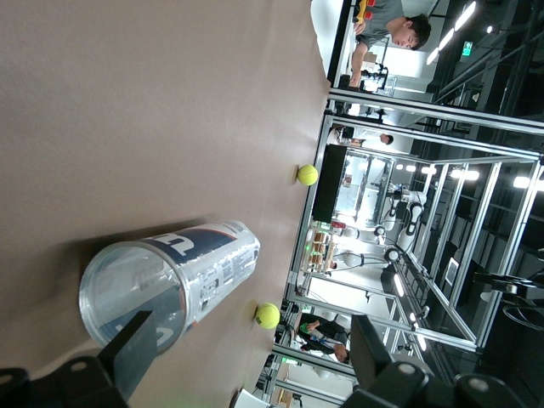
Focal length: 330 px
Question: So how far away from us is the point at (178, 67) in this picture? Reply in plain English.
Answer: That's 26.3 cm.

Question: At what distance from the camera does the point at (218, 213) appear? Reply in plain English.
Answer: Approximately 42.6 cm.

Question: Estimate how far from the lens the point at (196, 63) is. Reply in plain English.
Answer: 28.8 cm.

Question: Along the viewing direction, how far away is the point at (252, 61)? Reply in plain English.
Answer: It's about 42.7 cm away.

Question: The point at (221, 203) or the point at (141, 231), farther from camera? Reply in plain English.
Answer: That would be the point at (221, 203).

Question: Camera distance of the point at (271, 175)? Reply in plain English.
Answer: Roughly 69.2 cm.

